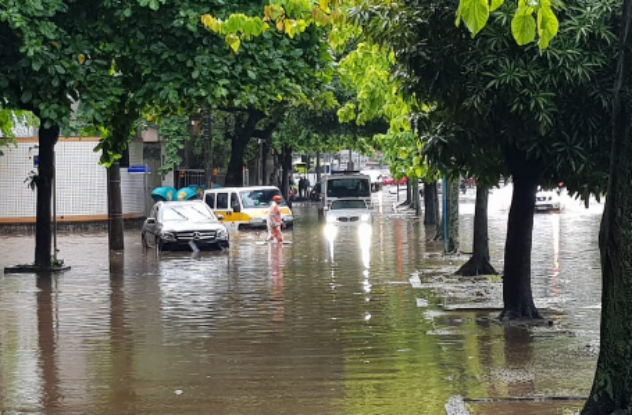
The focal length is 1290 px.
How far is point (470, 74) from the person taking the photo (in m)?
13.8

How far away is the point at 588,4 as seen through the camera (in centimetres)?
1375

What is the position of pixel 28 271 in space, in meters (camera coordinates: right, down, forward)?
(-6.01, 1.34, 27.38)

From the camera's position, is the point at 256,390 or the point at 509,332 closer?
the point at 256,390

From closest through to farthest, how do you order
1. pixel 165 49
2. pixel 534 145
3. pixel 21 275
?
pixel 534 145, pixel 165 49, pixel 21 275

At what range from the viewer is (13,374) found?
13.2 m

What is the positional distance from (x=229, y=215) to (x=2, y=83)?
27197 millimetres

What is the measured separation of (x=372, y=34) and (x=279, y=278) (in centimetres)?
1146

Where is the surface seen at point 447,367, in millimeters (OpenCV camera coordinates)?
(1334, 1616, 13021)

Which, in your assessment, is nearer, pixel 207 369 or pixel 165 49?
pixel 207 369

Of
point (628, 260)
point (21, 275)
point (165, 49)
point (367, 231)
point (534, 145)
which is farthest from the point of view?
point (367, 231)

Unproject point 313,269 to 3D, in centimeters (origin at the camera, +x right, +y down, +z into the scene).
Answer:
(-6, 131, 2708)

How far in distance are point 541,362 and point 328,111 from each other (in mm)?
40799

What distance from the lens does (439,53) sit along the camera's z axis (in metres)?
14.1

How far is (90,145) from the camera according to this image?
4812 cm

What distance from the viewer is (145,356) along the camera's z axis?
565 inches

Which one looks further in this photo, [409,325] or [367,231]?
[367,231]

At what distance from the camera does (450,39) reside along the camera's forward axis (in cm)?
1400

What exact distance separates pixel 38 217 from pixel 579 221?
26.5m

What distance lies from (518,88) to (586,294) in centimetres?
750

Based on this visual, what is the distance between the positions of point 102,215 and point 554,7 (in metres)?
36.7

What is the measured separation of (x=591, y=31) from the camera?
13462mm

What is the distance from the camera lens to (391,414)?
10.5 metres
